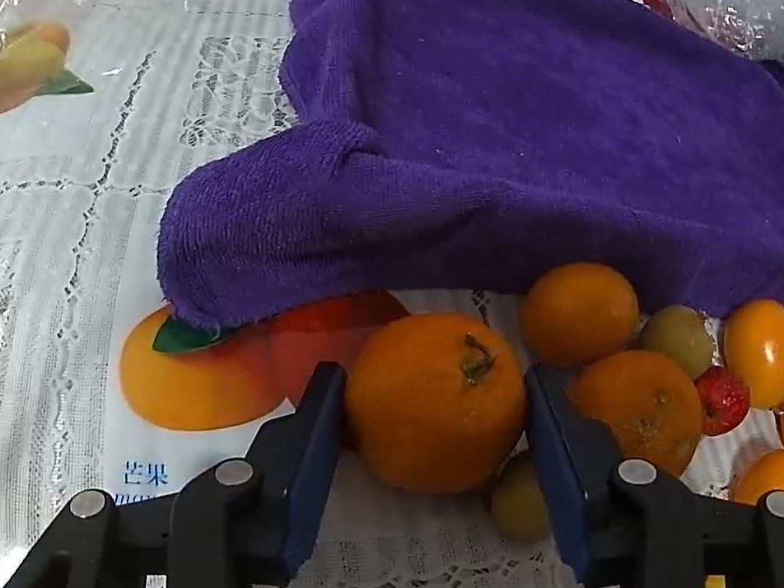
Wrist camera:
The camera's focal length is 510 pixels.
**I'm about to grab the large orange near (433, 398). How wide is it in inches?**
Approx. 1.5 inches

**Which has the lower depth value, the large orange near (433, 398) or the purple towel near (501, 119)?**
The large orange

